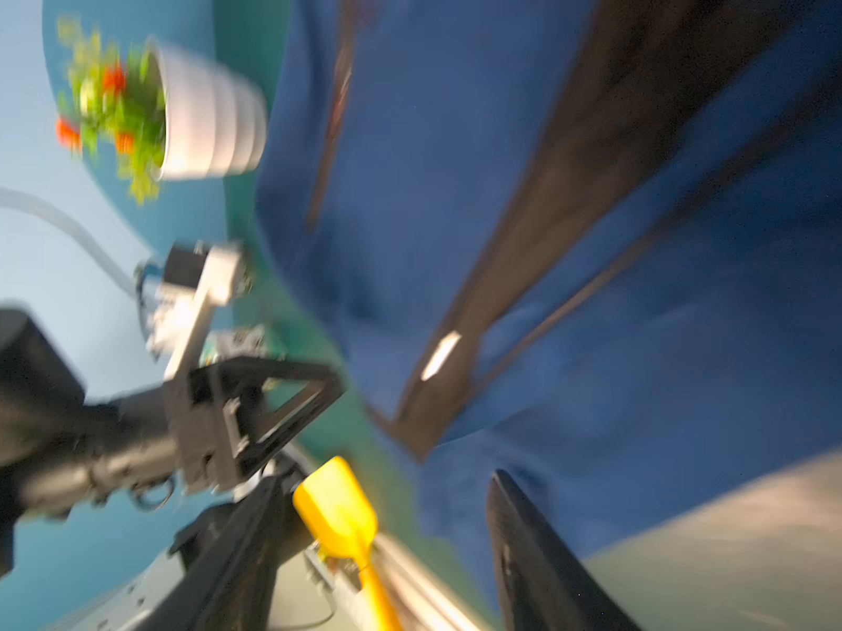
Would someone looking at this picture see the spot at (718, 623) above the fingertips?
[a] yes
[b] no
[b]
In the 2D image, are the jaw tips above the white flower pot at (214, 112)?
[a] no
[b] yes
[a]
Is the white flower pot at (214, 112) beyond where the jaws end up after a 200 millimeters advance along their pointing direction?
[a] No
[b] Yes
[b]
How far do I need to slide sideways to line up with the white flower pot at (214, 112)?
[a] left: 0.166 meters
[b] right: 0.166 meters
[a]
